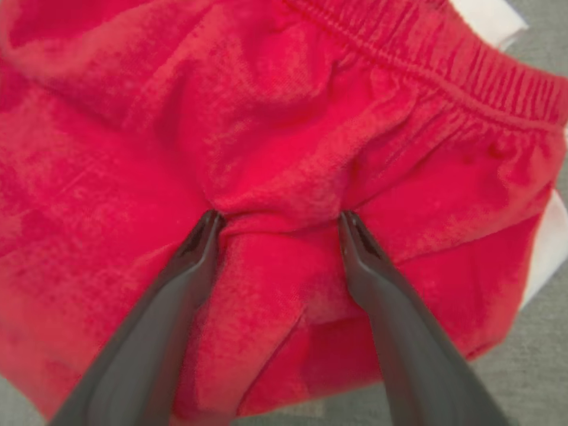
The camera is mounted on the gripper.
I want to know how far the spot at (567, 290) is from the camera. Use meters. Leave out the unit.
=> 0.095
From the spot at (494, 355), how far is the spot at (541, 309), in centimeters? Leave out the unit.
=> 2.2
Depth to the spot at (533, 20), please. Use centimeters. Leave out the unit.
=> 13.4
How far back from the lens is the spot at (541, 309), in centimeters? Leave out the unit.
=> 9.5
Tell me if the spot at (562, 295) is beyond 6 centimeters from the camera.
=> Yes
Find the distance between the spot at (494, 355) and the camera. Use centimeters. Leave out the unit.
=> 9.3
